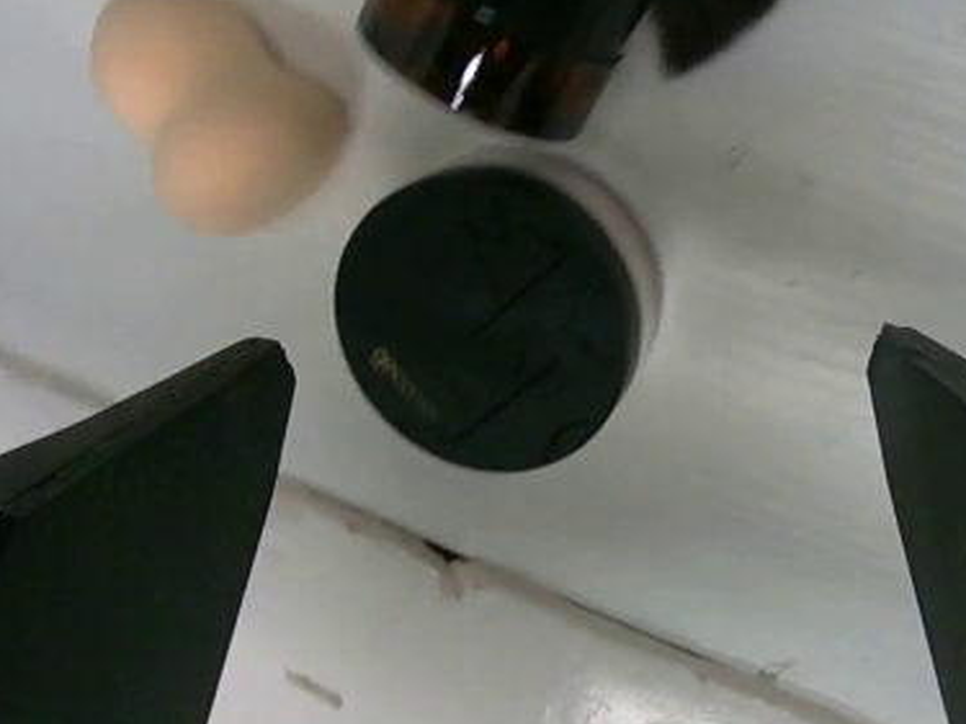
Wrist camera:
Which one, the black compact or the peach sponge, is not the leftmost of the two? Answer in JSON.

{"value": "the black compact"}

Which way would a fan aimed from the peach sponge at the black compact push the air, left or right as seen by the camera? Answer in JSON.

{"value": "right"}

